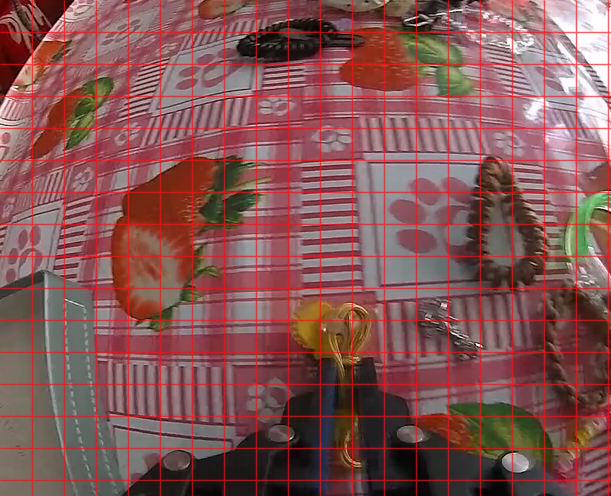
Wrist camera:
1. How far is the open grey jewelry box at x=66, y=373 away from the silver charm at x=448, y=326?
16.5 centimetres.
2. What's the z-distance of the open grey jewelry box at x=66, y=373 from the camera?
11.1 centimetres.
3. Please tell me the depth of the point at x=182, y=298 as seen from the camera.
14.3 centimetres.
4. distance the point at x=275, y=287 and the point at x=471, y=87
16.7 centimetres.
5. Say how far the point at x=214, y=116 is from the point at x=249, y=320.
11.9 centimetres.
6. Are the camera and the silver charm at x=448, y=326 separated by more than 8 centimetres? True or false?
True.
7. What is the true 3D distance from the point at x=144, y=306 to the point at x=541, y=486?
16.2 centimetres.
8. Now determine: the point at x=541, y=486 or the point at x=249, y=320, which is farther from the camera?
The point at x=249, y=320.
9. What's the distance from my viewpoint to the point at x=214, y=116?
18.1 centimetres.
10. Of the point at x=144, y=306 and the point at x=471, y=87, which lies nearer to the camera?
The point at x=144, y=306.
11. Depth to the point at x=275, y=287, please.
14.0 centimetres.
